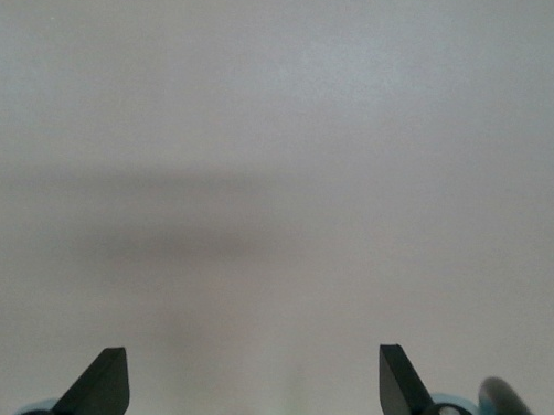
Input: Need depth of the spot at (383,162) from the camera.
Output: The camera is 622 mm from the spot at (383,162).
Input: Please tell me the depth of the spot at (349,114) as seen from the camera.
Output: Somewhere near 608 mm.
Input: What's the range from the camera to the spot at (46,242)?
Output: 656 mm.
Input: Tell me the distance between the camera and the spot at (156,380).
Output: Estimated at 703 mm.
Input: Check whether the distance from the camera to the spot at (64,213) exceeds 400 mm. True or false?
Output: true
